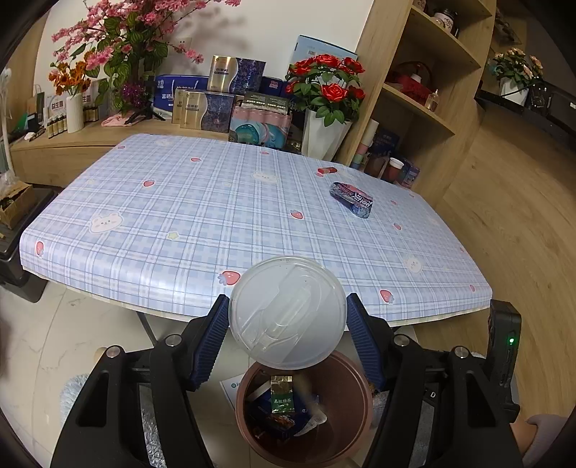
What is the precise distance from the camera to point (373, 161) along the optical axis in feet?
2.786

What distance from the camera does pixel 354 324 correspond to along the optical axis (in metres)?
0.100

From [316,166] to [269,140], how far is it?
185mm

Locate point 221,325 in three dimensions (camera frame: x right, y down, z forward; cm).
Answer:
(-3.2, 4.2, 9.8)

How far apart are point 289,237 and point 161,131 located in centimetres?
74.4

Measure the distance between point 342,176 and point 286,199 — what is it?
30.4 centimetres

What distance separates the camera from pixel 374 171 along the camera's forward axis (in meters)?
0.867

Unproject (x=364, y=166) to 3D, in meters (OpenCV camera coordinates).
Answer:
(0.353, -0.330, 0.922)

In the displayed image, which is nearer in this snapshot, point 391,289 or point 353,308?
point 353,308

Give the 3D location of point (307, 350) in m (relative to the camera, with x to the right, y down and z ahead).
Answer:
(0.012, 0.063, 0.114)

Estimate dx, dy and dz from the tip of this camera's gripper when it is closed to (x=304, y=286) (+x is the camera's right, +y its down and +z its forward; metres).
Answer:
(0.011, -0.006, 0.004)

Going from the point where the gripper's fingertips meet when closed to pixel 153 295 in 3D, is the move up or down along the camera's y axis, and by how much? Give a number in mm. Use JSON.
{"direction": "down", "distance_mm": 39}

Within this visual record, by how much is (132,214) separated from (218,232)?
16.6 cm

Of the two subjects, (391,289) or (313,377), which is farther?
(313,377)

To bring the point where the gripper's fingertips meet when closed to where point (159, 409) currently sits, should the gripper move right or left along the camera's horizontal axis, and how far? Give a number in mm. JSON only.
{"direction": "left", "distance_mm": 35}

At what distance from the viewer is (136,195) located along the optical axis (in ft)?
1.176

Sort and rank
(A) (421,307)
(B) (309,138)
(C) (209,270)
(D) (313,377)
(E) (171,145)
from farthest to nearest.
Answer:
(B) (309,138) → (E) (171,145) → (D) (313,377) → (A) (421,307) → (C) (209,270)

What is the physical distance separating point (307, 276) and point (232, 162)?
501mm

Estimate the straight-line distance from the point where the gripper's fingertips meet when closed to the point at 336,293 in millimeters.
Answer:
31

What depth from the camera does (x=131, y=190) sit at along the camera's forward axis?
363mm

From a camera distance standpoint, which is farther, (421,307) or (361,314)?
(421,307)

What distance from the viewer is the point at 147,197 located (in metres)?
0.362

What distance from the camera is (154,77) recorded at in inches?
26.48

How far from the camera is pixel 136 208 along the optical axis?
13.10 inches

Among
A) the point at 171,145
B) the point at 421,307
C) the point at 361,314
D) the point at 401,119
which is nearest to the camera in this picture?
the point at 361,314

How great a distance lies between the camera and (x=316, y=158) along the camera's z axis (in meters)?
0.788

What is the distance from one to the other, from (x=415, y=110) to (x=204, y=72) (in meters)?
0.979
